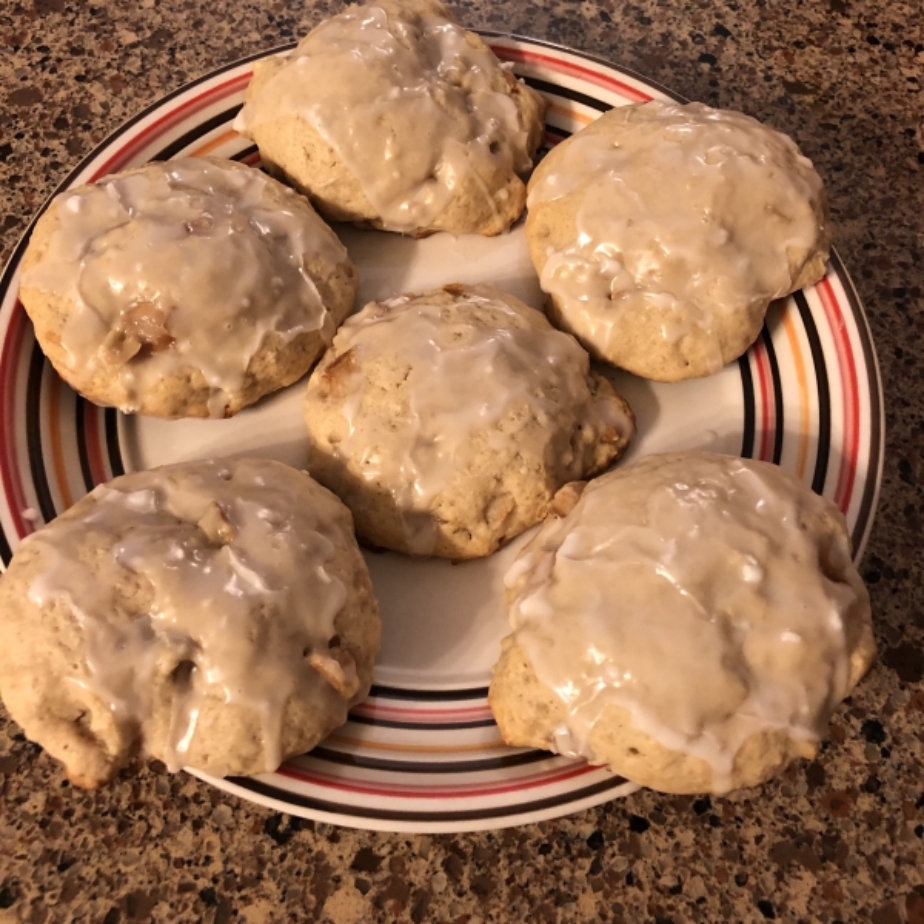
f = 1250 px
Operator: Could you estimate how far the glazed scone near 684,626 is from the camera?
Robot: Approx. 11.3 inches
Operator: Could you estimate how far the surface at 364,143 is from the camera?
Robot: Approx. 14.1 inches
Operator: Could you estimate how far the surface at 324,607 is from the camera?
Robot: Approx. 11.9 inches
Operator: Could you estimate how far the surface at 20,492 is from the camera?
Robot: Approx. 12.8 inches
